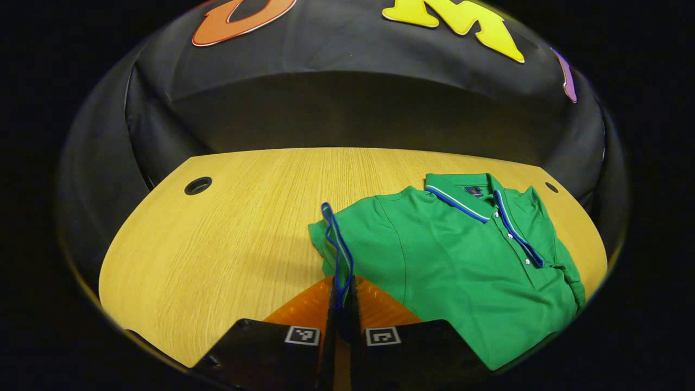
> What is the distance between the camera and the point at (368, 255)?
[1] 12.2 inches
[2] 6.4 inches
[2] 6.4 inches
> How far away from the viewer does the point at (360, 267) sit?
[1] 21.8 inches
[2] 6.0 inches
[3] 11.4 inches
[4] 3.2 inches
[2] 6.0 inches
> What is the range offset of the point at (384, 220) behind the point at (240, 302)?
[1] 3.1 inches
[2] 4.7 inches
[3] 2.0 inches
[1] 3.1 inches
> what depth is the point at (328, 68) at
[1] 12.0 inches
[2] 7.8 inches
[2] 7.8 inches
